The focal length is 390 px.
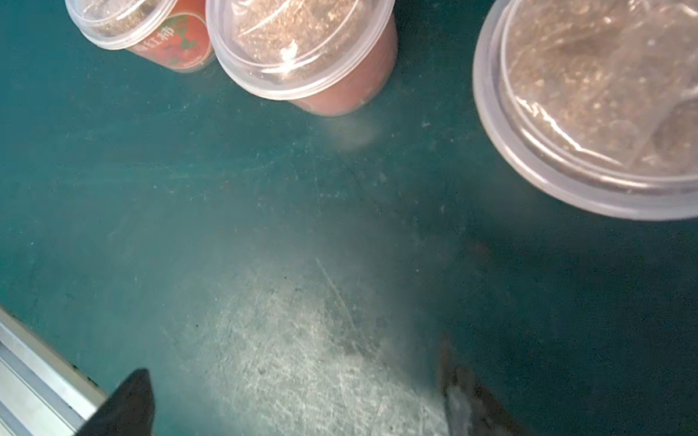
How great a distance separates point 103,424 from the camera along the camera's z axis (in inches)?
2.93

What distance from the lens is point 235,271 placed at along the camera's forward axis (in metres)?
0.209

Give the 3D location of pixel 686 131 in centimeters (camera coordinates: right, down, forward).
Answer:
(8.5, -2.1, 11.3)

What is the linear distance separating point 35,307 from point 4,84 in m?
0.187

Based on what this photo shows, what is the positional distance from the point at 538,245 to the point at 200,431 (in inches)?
7.16

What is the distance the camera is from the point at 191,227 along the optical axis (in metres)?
0.220

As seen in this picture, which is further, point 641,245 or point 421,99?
point 421,99

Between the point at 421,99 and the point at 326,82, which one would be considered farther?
the point at 421,99

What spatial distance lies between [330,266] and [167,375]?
110mm

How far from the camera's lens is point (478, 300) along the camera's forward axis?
0.178 meters

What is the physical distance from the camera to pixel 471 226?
18.1cm

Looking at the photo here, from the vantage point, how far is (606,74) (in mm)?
119

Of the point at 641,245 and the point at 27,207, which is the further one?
the point at 27,207

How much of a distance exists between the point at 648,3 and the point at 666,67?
18 mm

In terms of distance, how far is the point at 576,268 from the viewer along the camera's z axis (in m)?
0.170

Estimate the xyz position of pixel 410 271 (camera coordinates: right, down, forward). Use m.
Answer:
(0.026, 0.021, 0.186)

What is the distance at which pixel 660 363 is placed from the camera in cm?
16.1

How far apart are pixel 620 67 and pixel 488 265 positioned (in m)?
0.085

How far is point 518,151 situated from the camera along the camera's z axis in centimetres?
12.8

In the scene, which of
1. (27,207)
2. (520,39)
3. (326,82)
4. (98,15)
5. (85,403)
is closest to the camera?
(520,39)

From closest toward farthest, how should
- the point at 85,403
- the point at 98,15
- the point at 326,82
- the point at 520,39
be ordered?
1. the point at 520,39
2. the point at 326,82
3. the point at 98,15
4. the point at 85,403

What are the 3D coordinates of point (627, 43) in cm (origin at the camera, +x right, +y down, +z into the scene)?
(7.6, -4.6, 11.8)

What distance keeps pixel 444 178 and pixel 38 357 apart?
0.895ft
